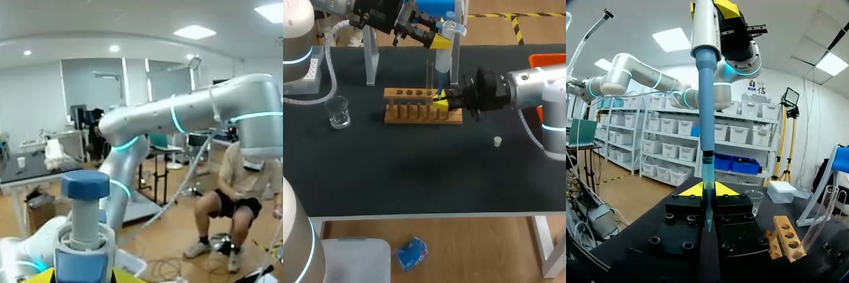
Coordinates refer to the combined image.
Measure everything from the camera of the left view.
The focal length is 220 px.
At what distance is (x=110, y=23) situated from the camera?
3.29 m

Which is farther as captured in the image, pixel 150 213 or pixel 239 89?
pixel 150 213

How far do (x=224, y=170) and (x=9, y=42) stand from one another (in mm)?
3476

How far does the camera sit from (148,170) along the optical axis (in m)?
4.07

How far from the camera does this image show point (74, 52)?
4407mm

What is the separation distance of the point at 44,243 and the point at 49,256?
0.03 metres

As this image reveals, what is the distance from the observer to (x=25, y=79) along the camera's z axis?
441.1 cm

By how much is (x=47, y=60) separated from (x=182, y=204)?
13.983 ft

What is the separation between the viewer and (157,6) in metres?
2.74

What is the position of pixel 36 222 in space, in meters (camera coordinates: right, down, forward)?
(-1.088, 0.842, 2.013)

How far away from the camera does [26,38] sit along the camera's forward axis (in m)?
3.00

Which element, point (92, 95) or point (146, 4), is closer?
point (146, 4)

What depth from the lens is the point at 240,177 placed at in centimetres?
165.5

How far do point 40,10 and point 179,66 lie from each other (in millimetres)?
3721

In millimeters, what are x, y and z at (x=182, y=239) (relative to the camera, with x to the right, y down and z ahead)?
(436, 926, 1990)

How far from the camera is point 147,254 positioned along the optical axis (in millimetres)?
1752

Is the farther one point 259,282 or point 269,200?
point 269,200

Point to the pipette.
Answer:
(84, 270)
